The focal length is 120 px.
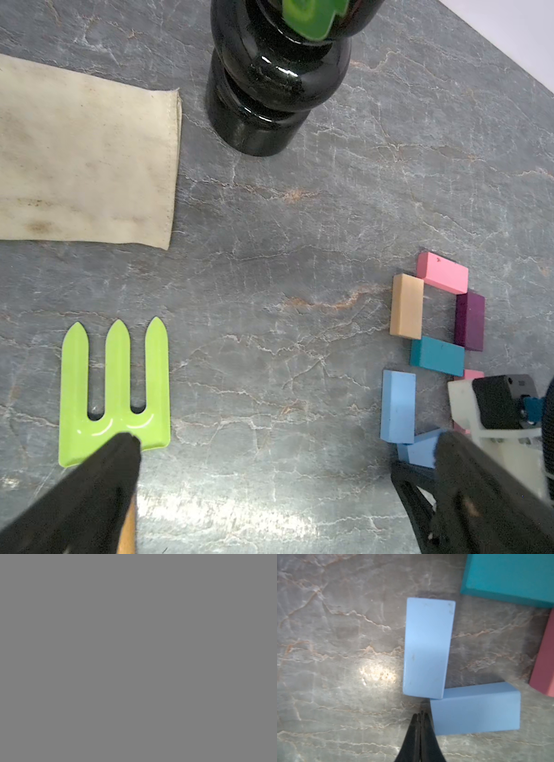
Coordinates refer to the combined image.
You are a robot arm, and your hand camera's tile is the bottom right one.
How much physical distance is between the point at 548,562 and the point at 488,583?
31 mm

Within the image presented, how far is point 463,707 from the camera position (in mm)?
81

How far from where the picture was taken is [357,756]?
12.0 centimetres

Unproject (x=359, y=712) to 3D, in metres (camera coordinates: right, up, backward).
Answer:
(-0.050, -0.046, -0.107)

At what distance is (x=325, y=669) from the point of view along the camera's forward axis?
10.0 centimetres

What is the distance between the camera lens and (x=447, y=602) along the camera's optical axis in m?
0.067

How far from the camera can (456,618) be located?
0.082 metres

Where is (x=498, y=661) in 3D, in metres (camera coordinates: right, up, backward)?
(0.062, -0.002, -0.086)

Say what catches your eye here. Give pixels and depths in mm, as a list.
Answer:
- tilted light blue block (475,709): 81 mm

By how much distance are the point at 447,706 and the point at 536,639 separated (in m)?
0.077

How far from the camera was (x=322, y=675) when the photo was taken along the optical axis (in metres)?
0.102

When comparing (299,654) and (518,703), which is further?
(299,654)

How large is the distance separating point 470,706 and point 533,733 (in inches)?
2.81

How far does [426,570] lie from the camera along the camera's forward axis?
3.03 inches

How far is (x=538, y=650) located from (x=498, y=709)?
0.163 feet

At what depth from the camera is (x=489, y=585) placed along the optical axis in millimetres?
64

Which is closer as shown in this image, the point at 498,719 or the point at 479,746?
the point at 498,719
